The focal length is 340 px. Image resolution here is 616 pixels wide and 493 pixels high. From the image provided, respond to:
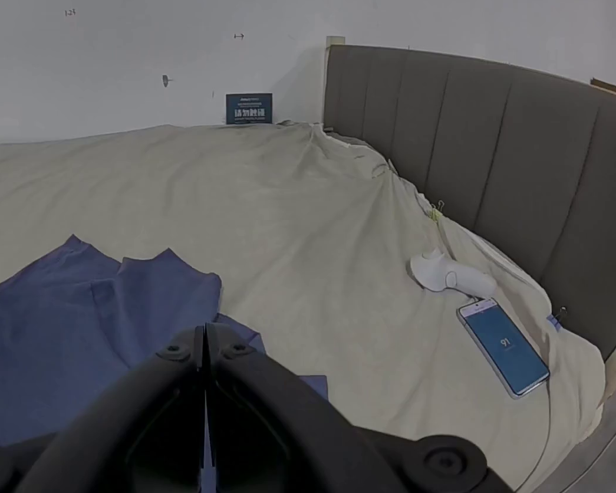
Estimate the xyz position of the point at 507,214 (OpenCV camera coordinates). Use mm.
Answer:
(326, -34, 494)

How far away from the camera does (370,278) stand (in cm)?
47.9

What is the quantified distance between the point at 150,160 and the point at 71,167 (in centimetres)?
21.3

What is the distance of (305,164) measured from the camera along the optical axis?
2.602ft

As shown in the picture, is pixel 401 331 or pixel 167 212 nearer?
pixel 401 331

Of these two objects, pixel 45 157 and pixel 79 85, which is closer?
pixel 45 157

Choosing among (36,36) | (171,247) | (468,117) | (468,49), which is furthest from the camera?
(468,49)

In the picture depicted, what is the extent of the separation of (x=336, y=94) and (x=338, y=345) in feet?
2.920

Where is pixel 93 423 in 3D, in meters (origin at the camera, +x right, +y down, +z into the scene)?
(-0.040, 0.039, 0.054)

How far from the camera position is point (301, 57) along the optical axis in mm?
1124

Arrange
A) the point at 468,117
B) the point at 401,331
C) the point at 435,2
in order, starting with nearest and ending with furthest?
the point at 401,331, the point at 468,117, the point at 435,2

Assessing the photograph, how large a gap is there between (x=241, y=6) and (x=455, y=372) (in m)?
1.195

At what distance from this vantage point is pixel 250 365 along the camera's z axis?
0.085 metres

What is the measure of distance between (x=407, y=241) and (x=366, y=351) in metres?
0.234

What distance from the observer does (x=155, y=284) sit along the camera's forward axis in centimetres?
41.4

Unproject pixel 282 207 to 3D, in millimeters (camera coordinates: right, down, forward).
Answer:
(-46, -71, 614)

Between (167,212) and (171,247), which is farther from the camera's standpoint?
(167,212)

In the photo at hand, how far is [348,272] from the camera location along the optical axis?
483 mm

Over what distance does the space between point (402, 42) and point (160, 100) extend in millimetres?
1028

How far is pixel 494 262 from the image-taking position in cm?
48.6

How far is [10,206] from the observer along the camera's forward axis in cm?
48.5

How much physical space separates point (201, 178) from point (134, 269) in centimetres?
32.5

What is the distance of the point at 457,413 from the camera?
1.046 ft
